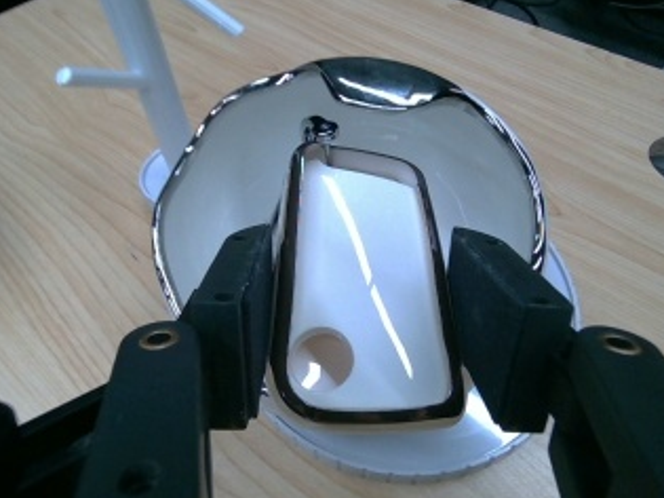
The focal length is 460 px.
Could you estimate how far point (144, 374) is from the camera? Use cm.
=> 6.0 centimetres, roughly.
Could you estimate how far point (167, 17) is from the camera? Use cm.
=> 40.6 centimetres, roughly.
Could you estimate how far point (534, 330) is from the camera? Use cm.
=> 7.3 centimetres, roughly.
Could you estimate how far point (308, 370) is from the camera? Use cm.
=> 8.8 centimetres, roughly.
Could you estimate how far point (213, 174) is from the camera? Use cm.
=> 18.6 centimetres, roughly.
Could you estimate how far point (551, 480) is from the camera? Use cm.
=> 18.5 centimetres, roughly.
